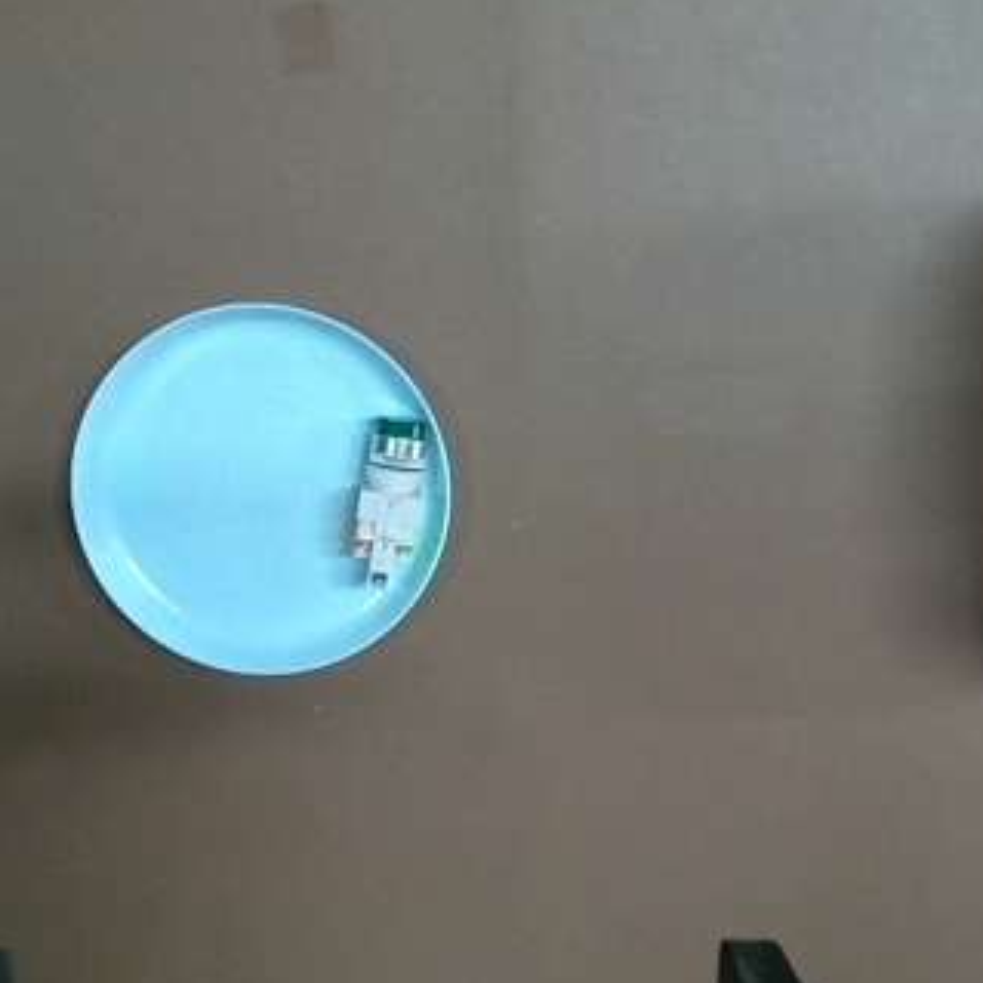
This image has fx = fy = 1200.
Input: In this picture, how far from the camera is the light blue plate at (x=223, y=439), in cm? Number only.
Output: 59.1
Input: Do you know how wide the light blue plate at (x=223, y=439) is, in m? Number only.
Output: 0.184
